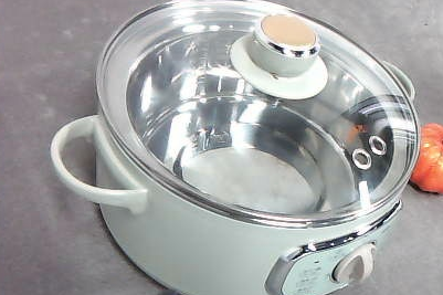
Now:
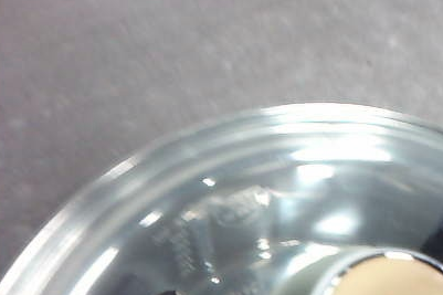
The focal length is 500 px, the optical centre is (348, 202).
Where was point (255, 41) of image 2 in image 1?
hidden
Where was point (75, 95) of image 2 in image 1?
[123, 14]
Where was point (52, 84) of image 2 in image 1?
[109, 5]
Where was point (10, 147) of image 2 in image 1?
[79, 31]
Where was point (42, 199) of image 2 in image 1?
[97, 61]
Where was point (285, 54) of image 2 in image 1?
hidden
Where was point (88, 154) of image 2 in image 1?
hidden
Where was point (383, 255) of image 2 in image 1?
[293, 18]
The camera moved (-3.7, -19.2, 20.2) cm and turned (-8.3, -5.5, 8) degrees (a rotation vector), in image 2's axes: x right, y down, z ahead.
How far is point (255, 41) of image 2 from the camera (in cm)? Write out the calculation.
Match in image 1: hidden, so can't triangulate
Depth by eye ≈ 44.4 cm
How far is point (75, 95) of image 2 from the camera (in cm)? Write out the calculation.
Match in image 1: (123, 14)
Lens distortion: small
With the camera's turn undone = (123, 14) rotated by (8.3, 5.5, -8) degrees = (137, -32)
Disparity in y = -32 − 95 = -127 px
Pixels from centre = -32 − 202 = -234 px
Depth = (focal length × move down − pixels from centre × move ahead) / disparity = (500 × (-19.2) − (-234) × 20.2) / (-127) = (-9600 − (-4726.8)) / (-127) = -4873.2 / (-127) = 38.4 cm
